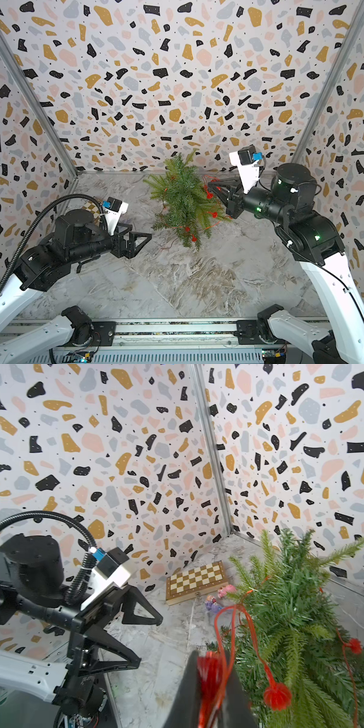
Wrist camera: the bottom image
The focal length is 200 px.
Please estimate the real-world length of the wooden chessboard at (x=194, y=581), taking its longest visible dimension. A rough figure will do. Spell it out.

nine inches

